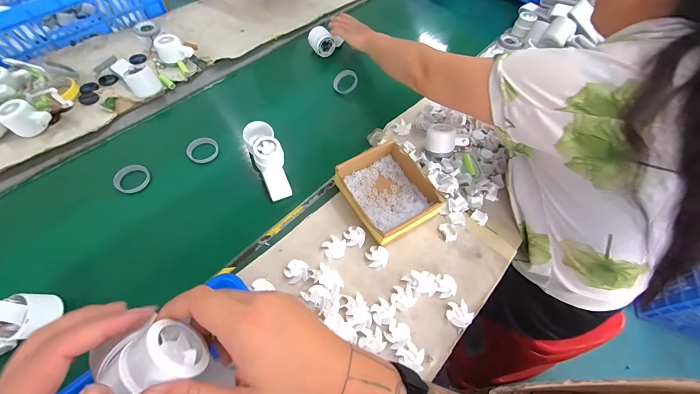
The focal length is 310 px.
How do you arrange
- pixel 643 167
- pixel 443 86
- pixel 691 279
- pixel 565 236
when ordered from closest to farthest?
pixel 643 167 < pixel 565 236 < pixel 443 86 < pixel 691 279

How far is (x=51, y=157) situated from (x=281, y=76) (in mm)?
528

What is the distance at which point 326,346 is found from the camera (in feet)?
0.760

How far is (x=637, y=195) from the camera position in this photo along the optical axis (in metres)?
0.425

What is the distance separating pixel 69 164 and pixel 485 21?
1469 millimetres

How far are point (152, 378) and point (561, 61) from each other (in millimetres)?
580

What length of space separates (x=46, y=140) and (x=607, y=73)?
97.6 cm

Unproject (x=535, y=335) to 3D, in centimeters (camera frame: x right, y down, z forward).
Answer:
(41.4, 30.7, 68.9)

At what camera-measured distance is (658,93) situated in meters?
0.392

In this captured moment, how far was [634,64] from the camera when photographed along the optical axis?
0.400m

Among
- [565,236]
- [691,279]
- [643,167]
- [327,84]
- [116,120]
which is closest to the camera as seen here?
[643,167]

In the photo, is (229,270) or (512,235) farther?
(512,235)

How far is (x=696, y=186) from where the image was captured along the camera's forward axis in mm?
415

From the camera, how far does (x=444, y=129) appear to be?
64.3cm

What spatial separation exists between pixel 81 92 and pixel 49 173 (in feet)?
0.720

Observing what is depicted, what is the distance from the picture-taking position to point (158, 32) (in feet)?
2.631

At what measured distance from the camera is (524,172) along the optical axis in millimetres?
568

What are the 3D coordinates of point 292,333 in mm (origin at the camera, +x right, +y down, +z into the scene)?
(-41, 98, 223)

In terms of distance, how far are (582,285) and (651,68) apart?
0.346 metres

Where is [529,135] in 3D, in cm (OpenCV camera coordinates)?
(28.0, -9.6, 48.3)

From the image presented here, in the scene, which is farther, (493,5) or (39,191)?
(493,5)

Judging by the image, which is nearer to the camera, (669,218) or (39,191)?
(669,218)

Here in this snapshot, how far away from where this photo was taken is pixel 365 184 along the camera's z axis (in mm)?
610
